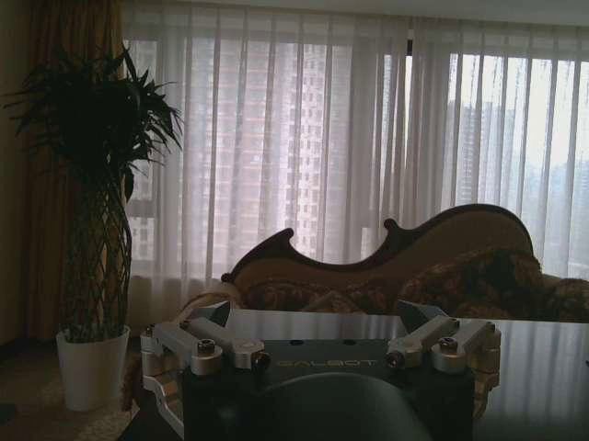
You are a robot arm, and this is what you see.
If I'm looking through this camera, how far away is pixel (x=213, y=47) in meters? Use a full sentence. In camera coordinates, pixel (x=213, y=47) has a depth of 2.44 meters.
What's the spatial distance between pixel (x=213, y=47) and pixel (x=524, y=299) in meters? Use a full sentence. The distance from pixel (x=213, y=47) to pixel (x=524, y=299) is 2.37 meters.
distance from camera to pixel (x=137, y=253) in meters? Use a full sentence. The distance between the lens and pixel (x=137, y=253) is 2.52 meters.
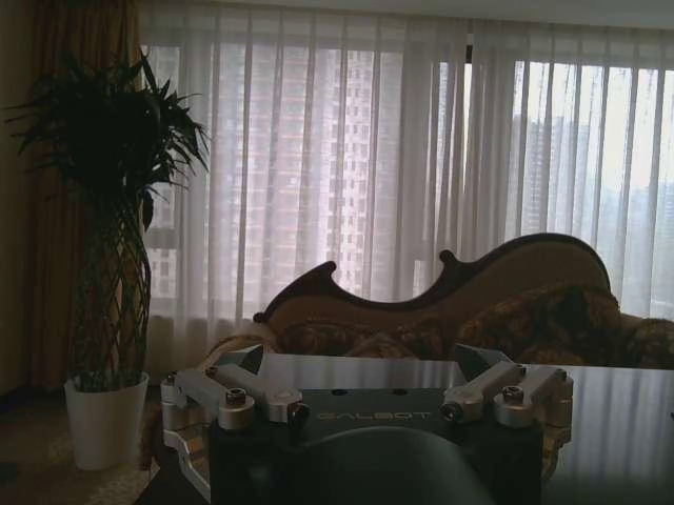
If I'm looking through this camera, how far away is pixel (x=556, y=190) in meters? Use a full sentence. In camera coordinates, pixel (x=556, y=190) has a depth of 2.56 meters.
What's the spatial distance between pixel (x=273, y=77) and pixel (x=407, y=315) in meters? Use a full sentence. The distance from pixel (x=273, y=77) to pixel (x=407, y=315) is 1.61 meters.
distance from camera to pixel (x=648, y=464) in meters? Use a full sentence. The distance between the lens and pixel (x=648, y=464) is 0.40 meters.
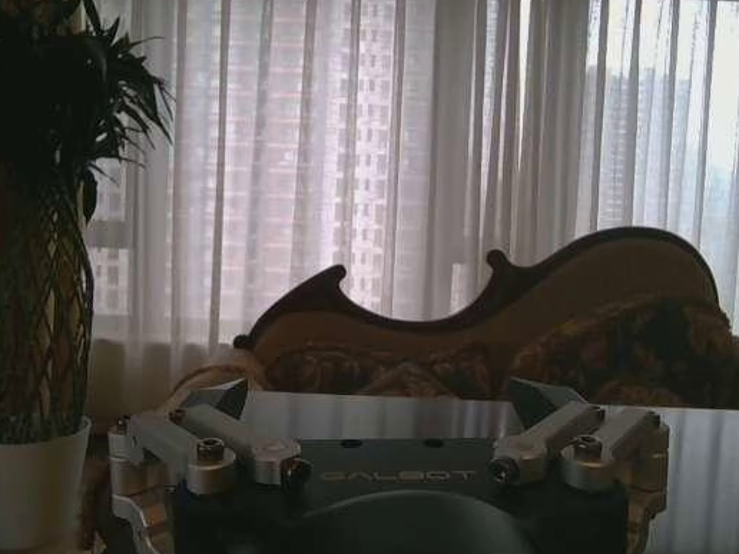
If I'm looking through this camera, how far away is pixel (x=25, y=25) in meters? Use a full sentence. In camera coordinates, pixel (x=25, y=25) has a depth of 1.59 meters.
What's the spatial distance between pixel (x=78, y=440) and pixel (x=3, y=26) in meters? Use a full sentence. The distance from pixel (x=78, y=440) to pixel (x=3, y=26) is 1.26 meters.
distance from camera to pixel (x=156, y=317) in meters? Use a full sentence. The distance between the lens and pixel (x=156, y=317) is 2.49 meters.
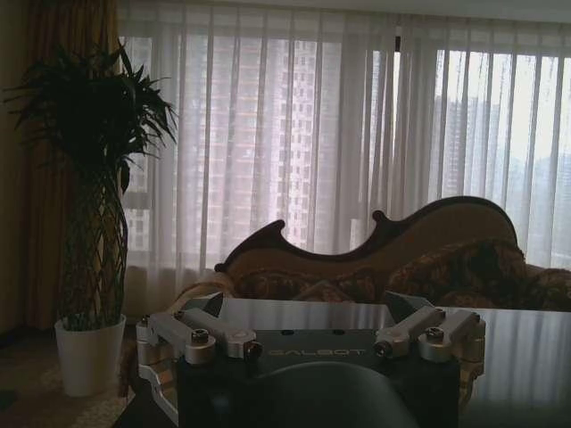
If I'm looking through this camera, how far away is pixel (x=536, y=242) in meters? Use a full sentence. In camera coordinates, pixel (x=536, y=242) has a depth of 2.57 meters.
What's the spatial distance between pixel (x=125, y=176) and pixel (x=134, y=202) in meters? Use a full sentence. The distance from pixel (x=125, y=176) to pixel (x=134, y=202) is 0.62 meters.
distance from camera to pixel (x=125, y=176) in meters? Use a full sentence. The distance between the lens and pixel (x=125, y=176) is 1.94 meters.
